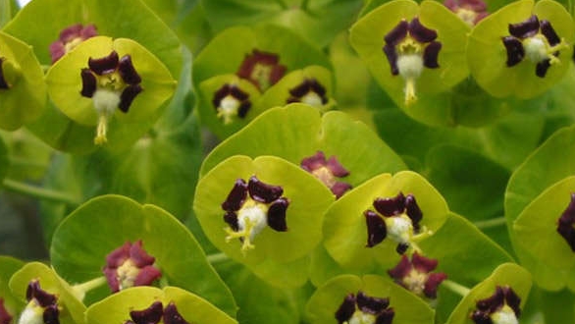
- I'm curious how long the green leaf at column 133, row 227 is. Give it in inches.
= 0.8
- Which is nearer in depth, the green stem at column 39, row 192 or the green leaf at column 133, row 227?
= green leaf
